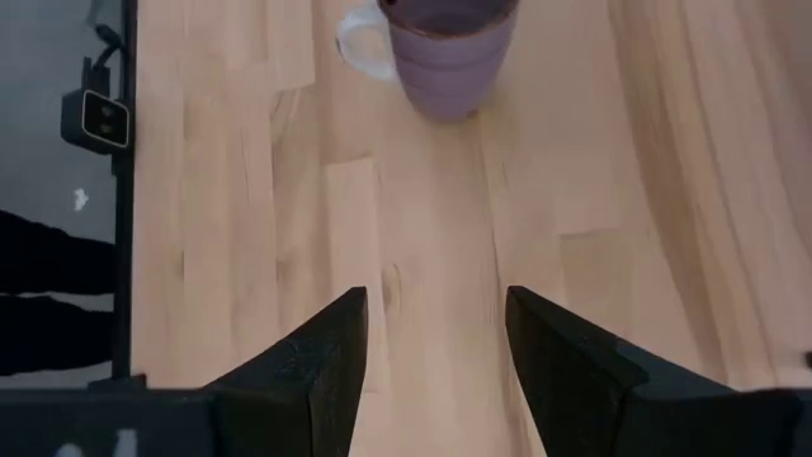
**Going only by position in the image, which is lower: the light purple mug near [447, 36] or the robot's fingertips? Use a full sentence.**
The robot's fingertips are lower in the image.

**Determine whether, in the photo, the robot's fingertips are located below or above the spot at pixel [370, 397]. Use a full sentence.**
The robot's fingertips appear above the spot at pixel [370, 397] in the photo.

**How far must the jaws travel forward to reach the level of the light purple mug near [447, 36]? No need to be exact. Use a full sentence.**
Projected onto the approach axis, the distance from the fingertips to the light purple mug near [447, 36] comes to 157 millimeters.

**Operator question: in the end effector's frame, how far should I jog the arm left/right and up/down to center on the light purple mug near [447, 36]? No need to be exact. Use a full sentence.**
The sideways and vertical offset from the gripper's axis to the light purple mug near [447, 36] is 14 millimeters to the right and 77 millimeters up.

